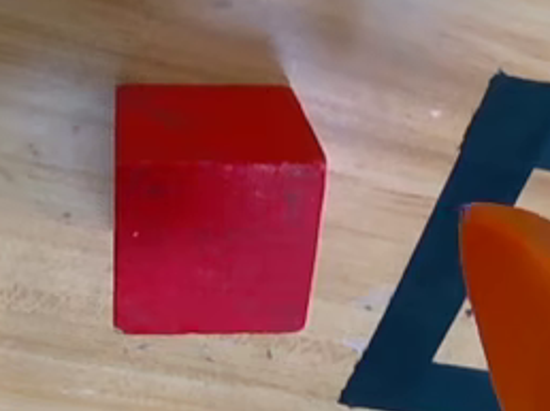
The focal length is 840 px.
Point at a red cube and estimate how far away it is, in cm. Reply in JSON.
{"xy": [218, 209], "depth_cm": 16.0}
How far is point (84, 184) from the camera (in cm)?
20.2
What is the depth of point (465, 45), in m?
0.189
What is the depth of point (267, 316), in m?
0.173
